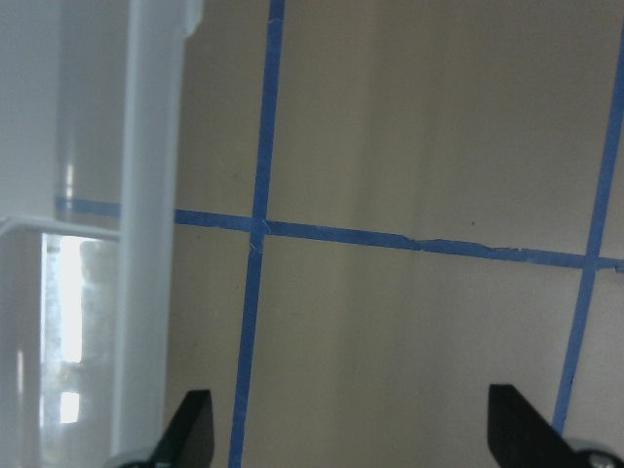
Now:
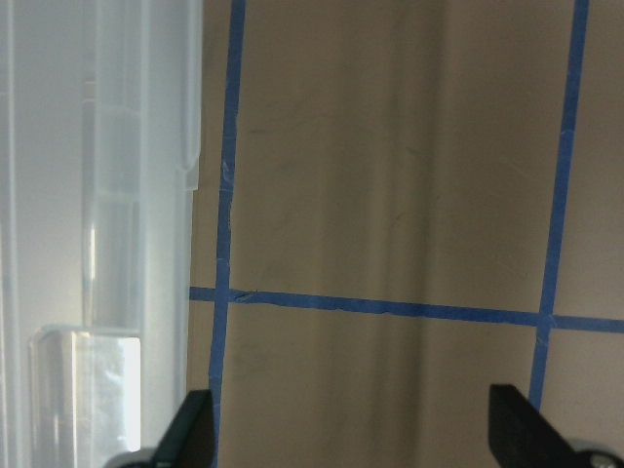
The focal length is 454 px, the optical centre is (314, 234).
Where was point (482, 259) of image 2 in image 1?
[190, 158]
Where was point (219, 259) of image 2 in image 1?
out of view
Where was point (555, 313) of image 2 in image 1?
[269, 219]
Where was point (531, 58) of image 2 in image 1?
out of view
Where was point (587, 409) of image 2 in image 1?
[306, 322]
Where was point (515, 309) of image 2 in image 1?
[227, 213]
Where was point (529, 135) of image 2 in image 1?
[237, 22]
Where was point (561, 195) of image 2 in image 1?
[272, 91]
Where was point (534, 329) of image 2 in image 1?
[248, 235]
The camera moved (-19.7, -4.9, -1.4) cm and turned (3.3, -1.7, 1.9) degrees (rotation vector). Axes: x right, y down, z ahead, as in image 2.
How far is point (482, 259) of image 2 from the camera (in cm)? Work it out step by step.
Same point in image 1: (190, 158)
Lens distortion: small
With the camera's turn undone = (190, 158) rotated by (-3.3, 1.7, -1.9) degrees = (203, 189)
Parallax in x = 203 - 482 = -279 px
Pixels from centre = 203 - 314 = -111 px
Depth = (focal length × move right - pixels from centre × move ahead) / parallax = (454 × (-19.7) - (-111) × (-1.4)) / (-279) = (-8943.8 - 155.4) / (-279) = -9099.2 / (-279) = 32.6 cm
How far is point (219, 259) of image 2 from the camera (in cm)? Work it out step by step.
Same point in image 1: out of view, so can't triangulate
Depth ≈ 33.0 cm
